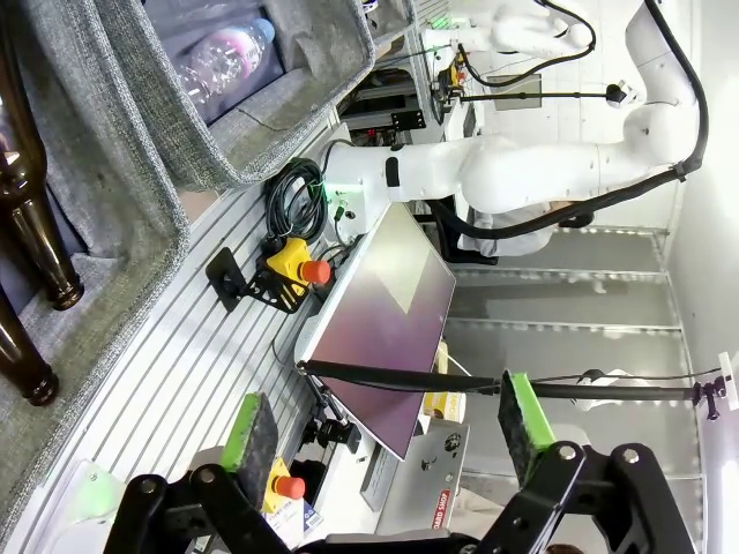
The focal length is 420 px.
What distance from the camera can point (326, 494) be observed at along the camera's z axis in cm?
68.2

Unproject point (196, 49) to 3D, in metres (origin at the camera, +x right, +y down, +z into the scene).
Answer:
(-0.159, -0.215, 0.320)

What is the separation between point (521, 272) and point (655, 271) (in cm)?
121.4

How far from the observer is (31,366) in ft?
0.59

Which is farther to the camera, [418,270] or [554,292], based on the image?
[554,292]

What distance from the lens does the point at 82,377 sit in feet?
0.61

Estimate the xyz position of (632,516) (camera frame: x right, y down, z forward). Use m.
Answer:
(0.064, 0.057, 0.076)

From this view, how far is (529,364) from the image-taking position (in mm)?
2859

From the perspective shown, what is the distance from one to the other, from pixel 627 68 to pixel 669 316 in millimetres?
1900

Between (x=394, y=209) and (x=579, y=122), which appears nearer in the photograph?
(x=394, y=209)

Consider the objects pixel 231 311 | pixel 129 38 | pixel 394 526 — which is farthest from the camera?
pixel 394 526

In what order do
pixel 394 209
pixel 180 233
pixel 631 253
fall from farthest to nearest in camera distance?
pixel 631 253 > pixel 394 209 > pixel 180 233

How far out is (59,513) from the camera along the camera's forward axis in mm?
305

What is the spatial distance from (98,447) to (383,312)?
65.2 cm

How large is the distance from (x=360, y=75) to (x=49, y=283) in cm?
35.2

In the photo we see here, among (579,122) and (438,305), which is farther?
(579,122)

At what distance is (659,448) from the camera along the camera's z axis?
6.689 ft

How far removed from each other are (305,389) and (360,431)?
14.4cm

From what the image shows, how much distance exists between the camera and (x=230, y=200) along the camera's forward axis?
0.60m

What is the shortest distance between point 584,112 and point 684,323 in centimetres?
182.4

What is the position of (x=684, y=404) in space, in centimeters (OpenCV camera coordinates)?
(209.0, 80.8, 214.8)

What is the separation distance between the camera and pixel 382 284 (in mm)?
949

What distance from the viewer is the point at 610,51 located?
229.3 cm
